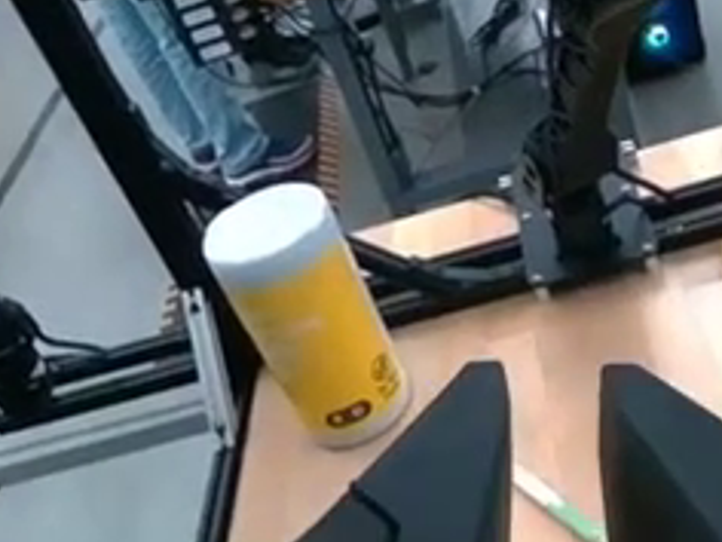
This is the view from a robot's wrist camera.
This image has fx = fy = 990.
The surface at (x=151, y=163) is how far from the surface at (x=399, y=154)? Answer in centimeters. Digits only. 166.8
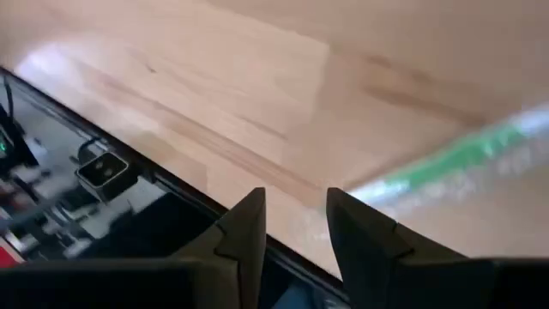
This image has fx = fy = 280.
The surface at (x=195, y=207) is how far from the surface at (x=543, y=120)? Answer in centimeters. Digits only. 28.2
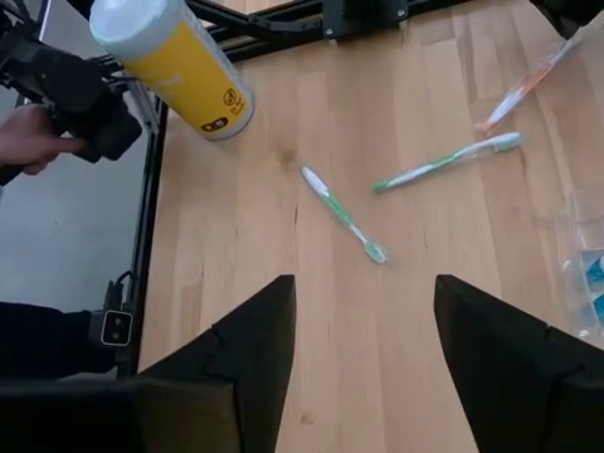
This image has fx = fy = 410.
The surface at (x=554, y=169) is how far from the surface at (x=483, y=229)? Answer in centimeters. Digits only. 10.7
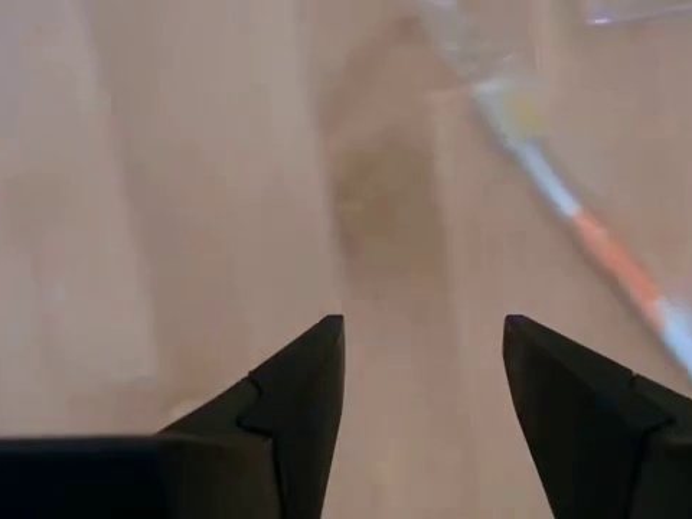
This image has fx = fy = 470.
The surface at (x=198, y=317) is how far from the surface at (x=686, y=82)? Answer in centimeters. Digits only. 23.5
